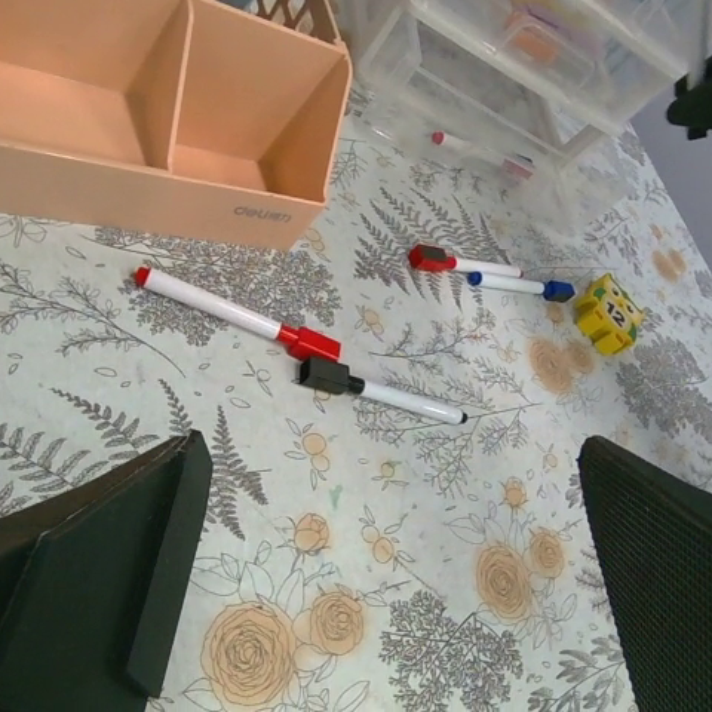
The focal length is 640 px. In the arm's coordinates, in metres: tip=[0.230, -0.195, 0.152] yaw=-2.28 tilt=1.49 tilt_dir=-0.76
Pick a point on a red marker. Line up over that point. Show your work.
Red marker: at (307, 344)
Spot straight below the gripper: (181, 581)
Gap right in the image ≈ 0.037 m
Gap up in the image ≈ 0.121 m
Image right, in the arm's axes = (cos(yaw), sin(yaw)) = (cos(-2.28), sin(-2.28)) = (-0.651, -0.759)
Image up, in the arm's axes = (-sin(yaw), cos(yaw)) = (0.759, -0.651)
Move = gap right × image right + gap up × image up = 0.037 × (-0.651, -0.759) + 0.121 × (0.759, -0.651) = (0.068, -0.107) m
Goal = tip + move = (0.230, -0.195) + (0.068, -0.107) = (0.298, -0.302) m
Distance to move = √(0.068² + (-0.107)²) = 0.127 m
Lined up before moving (within 0.02 m)? 0.127 ≥ 0.02, so no
